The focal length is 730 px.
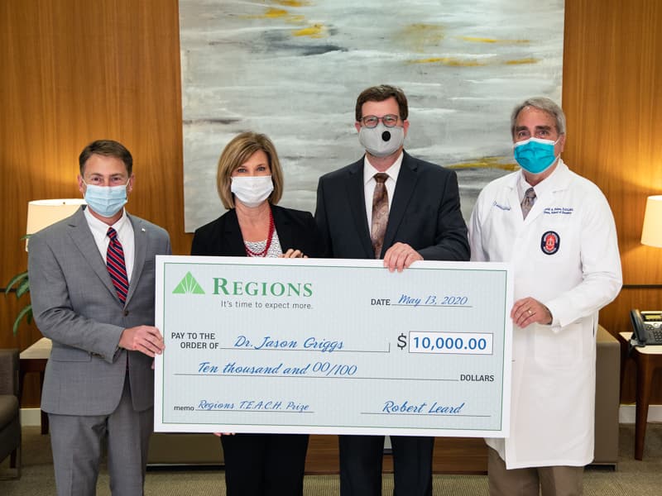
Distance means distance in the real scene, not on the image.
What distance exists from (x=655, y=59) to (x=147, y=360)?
3.44m

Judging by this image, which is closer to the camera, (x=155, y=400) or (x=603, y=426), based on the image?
(x=155, y=400)

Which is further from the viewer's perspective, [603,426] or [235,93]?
[235,93]

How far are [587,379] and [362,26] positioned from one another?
2.48m

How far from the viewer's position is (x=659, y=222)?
13.1ft

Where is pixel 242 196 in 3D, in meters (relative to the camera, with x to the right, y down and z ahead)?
(-0.29, -0.17, 2.38)

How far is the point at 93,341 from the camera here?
7.22 feet

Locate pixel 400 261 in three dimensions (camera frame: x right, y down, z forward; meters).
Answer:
(0.21, 0.04, 2.22)

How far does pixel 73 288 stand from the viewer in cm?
225

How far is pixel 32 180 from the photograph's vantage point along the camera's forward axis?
4.34 metres

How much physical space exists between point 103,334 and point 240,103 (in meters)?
2.34

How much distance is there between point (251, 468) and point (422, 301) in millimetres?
792

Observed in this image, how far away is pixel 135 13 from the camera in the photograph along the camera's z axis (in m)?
4.22

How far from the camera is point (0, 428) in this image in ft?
11.0

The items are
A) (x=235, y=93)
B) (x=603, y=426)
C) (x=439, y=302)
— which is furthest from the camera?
(x=235, y=93)

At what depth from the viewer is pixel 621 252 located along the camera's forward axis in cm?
439

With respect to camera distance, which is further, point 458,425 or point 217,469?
point 217,469

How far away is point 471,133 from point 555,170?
1728mm

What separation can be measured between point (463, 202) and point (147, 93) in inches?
78.1

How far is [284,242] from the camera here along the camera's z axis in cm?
242

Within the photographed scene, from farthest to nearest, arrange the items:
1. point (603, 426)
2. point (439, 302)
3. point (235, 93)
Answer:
point (235, 93)
point (603, 426)
point (439, 302)

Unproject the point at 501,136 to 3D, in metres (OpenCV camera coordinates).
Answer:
(1.00, -0.65, 4.27)

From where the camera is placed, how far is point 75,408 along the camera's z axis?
225 centimetres
